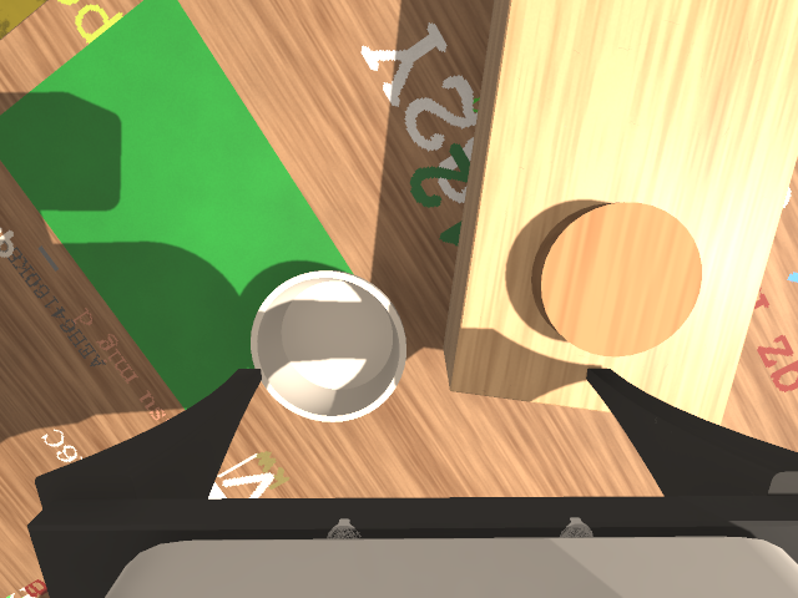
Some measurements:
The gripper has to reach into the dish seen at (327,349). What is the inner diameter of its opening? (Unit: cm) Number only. 5.5
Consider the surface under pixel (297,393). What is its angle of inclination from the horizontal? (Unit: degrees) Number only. 79
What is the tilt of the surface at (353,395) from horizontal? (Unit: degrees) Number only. 73
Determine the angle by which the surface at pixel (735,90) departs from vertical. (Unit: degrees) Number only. 90
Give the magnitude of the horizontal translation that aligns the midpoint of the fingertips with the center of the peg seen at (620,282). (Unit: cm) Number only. 6.1
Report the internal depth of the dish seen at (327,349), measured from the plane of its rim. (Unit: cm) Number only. 1.8
